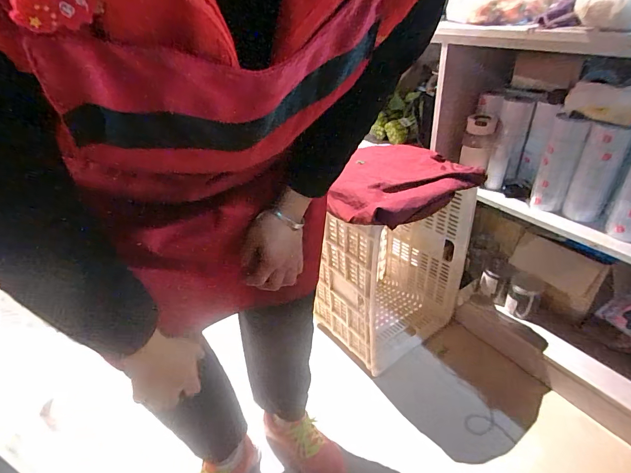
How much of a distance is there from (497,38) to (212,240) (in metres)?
0.705

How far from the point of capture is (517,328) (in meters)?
0.975

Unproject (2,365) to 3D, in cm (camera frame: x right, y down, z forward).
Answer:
(-62.4, 26.1, 74.1)

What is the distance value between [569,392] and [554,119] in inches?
25.49

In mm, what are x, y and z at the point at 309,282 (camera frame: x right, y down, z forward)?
(-8, 80, 622)

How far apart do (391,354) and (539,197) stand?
569 millimetres

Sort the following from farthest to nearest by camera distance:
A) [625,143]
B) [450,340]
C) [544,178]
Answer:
1. [450,340]
2. [544,178]
3. [625,143]

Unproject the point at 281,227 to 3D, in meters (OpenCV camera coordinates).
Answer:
(-0.049, -0.011, 0.548)

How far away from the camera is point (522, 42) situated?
2.410 feet

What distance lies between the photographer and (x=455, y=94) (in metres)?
0.981

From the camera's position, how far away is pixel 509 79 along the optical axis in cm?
95.8

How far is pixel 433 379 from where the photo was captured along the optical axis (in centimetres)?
97.6

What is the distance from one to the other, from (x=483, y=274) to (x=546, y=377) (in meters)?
0.319

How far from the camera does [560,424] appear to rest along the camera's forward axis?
32.67 inches

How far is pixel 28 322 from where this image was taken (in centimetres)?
82.4

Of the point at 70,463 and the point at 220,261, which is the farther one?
the point at 70,463

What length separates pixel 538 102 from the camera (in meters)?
0.898

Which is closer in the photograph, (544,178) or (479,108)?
(544,178)

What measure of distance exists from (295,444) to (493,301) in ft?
2.221

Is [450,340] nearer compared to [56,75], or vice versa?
[56,75]

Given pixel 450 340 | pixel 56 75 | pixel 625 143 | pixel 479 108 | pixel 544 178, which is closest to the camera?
pixel 56 75

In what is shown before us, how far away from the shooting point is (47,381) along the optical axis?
79.9cm

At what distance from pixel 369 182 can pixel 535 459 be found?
76.6cm
